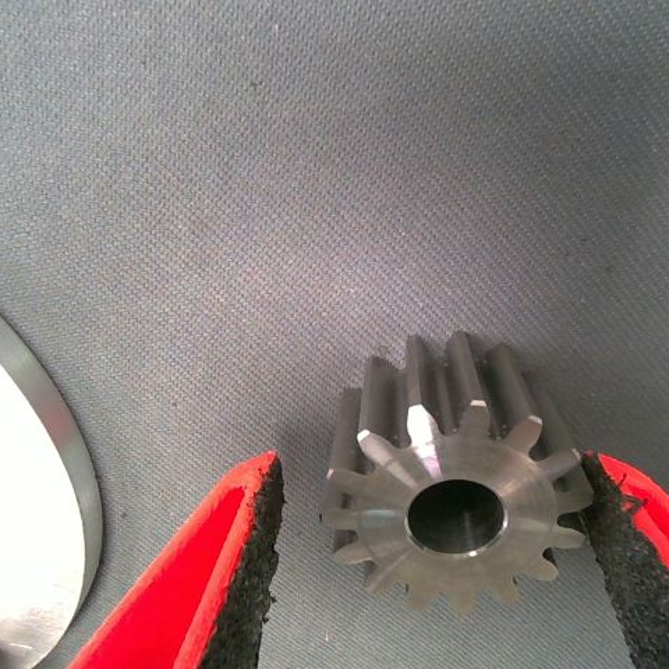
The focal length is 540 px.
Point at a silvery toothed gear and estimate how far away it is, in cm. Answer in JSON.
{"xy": [450, 491], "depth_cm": 8.9}
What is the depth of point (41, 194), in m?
0.08
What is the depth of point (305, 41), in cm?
7.6
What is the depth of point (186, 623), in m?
0.06
